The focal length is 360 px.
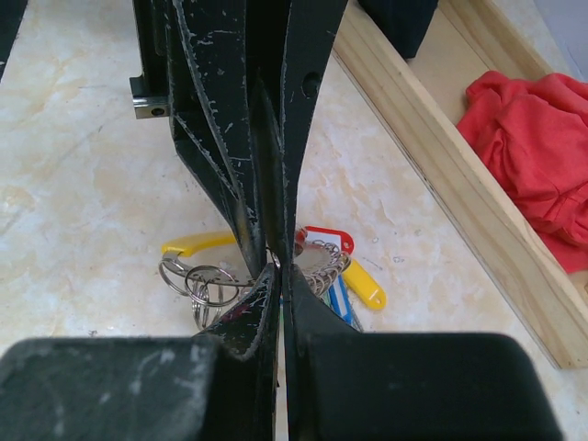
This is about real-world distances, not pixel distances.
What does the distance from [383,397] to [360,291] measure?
0.245 m

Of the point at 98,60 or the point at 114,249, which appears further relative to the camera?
the point at 98,60

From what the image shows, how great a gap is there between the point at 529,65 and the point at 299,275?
0.467 metres

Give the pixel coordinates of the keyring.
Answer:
(197,244)

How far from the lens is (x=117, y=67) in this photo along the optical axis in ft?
0.978

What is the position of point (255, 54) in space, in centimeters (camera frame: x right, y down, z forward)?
(-1.3, -5.8, 12.3)

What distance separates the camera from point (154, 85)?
0.162 m

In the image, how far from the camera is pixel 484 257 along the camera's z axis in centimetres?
32.6

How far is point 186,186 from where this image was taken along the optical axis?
27.3 cm

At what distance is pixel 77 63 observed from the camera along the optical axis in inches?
11.34

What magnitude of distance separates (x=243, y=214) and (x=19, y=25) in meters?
0.296

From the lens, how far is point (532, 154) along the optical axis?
12.27 inches

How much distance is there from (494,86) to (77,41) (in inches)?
16.36

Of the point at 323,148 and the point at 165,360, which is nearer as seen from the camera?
the point at 165,360

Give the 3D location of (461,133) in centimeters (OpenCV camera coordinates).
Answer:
(17.5, -9.4, 37.4)

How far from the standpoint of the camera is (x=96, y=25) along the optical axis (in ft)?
1.018

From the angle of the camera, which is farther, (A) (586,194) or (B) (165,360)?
(A) (586,194)

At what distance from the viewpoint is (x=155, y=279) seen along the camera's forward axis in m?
0.237
